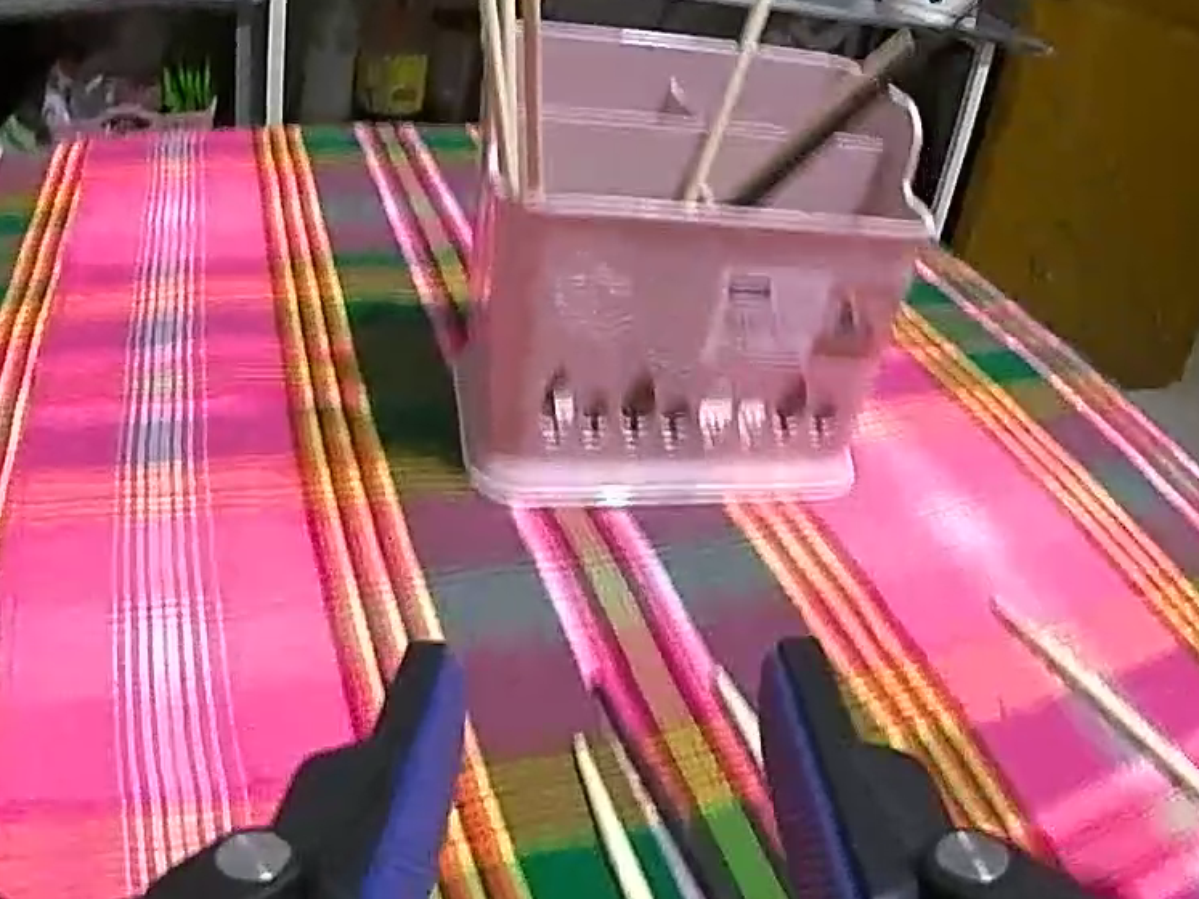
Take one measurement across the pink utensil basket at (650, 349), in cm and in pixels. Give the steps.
Real span ~ 14.1 cm
Edges: (475, 251), (895, 313)
Apparent span = sqrt((895 - 475)**2 + (313 - 251)**2) = 425 px
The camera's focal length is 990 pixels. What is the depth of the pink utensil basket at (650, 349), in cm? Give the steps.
Depth = focal length * real span / apparent span = 990 * 14.1 / 425 = 32.8 cm
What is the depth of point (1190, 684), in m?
0.299
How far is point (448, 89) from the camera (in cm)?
149.5
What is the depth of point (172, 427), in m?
0.337
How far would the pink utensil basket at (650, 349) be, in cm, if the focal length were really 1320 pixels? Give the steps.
Depth = focal length * real span / apparent span = 1320 * 14.1 / 425 = 43.8 cm
